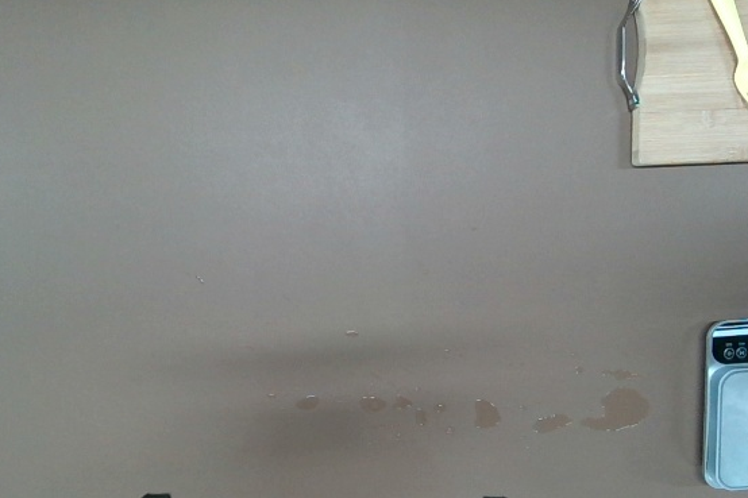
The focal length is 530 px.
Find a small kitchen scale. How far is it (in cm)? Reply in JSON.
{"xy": [745, 429], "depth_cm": 58.8}
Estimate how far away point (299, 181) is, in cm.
56.9
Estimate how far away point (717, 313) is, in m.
0.601
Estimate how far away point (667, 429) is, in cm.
62.2
